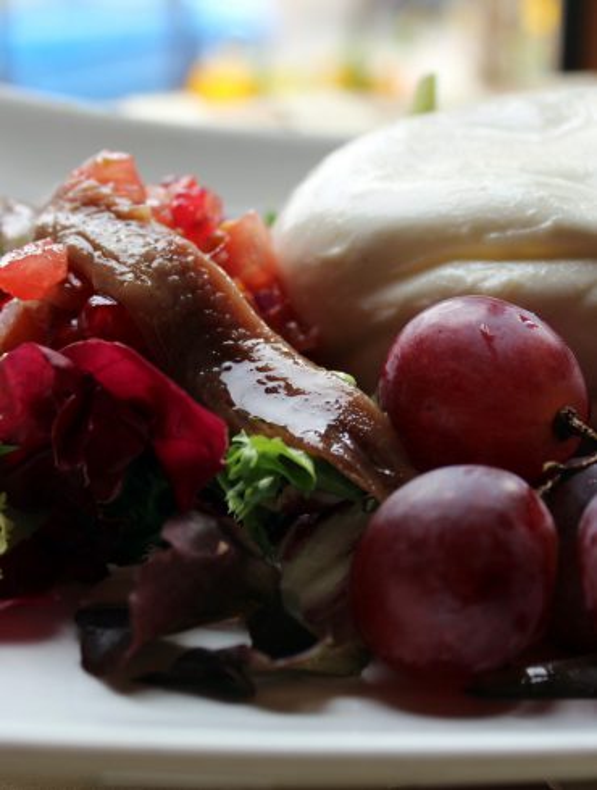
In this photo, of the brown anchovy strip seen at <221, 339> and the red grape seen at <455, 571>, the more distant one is the brown anchovy strip.
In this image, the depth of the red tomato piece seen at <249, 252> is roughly 9.4 in.
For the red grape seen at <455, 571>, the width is 0.8 in.
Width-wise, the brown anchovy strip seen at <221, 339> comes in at 0.5 in.
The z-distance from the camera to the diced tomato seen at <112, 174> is 9.2 in.
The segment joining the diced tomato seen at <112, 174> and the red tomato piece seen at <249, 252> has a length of 0.8 in.
